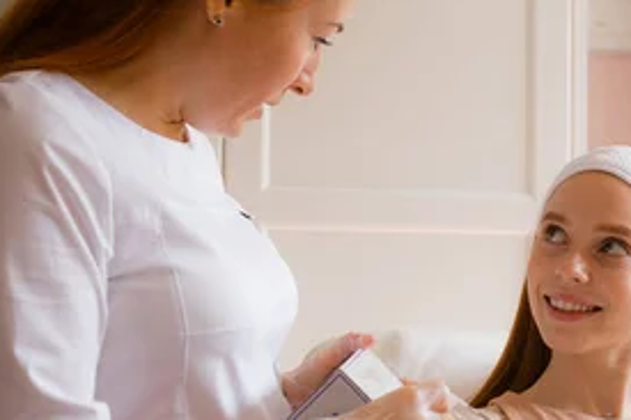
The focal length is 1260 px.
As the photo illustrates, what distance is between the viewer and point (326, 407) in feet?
3.65

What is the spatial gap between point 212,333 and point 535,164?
51.3 inches

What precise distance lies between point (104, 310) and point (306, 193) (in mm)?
1236

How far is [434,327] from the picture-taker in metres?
2.19

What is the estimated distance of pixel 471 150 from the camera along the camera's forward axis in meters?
2.24

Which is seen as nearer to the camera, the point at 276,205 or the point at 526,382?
the point at 526,382

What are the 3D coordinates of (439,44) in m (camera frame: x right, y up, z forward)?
(0.22, 0.29, 2.24)

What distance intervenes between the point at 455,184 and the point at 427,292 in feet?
0.65

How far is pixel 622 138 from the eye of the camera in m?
2.63

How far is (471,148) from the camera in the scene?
7.34 ft

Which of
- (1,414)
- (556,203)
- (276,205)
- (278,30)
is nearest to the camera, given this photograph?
(1,414)

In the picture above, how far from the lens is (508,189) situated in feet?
7.33

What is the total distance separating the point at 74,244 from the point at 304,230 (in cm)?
127

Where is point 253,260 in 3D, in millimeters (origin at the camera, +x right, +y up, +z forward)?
(-54, -44, 1113)

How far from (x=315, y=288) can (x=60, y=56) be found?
1.16 m

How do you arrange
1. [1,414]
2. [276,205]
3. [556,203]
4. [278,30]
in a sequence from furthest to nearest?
1. [276,205]
2. [556,203]
3. [278,30]
4. [1,414]

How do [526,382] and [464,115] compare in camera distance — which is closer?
[526,382]

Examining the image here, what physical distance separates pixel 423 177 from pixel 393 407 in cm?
125

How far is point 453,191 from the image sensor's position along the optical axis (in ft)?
7.30

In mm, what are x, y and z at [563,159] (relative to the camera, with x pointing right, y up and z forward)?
(440, 90, 2227)

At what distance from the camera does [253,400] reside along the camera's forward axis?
110 cm

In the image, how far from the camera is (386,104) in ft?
7.32

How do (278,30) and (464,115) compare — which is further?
(464,115)
